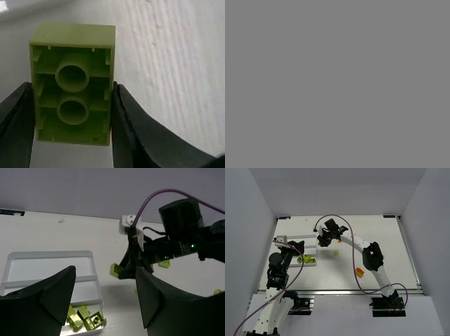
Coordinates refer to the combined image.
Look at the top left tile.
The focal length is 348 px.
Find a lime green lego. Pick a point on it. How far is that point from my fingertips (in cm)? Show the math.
Where the fingertips would meet: pixel (74, 91), depth ≈ 14.9 cm
Lime green lego: pixel (73, 75), depth ≈ 12.9 cm
Ahead = object depth − fingertip depth = 12.9 − 14.9 = -2.0 cm
Right of the fingertips ≈ 0.0 cm
Down from the fingertips ≈ -0.8 cm
Distance = √(ahead² + right² + down²) = √((-2.0)² + 0.0² + (-0.8)²) = 2.2 cm
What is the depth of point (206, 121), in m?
0.234
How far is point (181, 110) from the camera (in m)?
0.234
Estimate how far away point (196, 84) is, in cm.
23.3
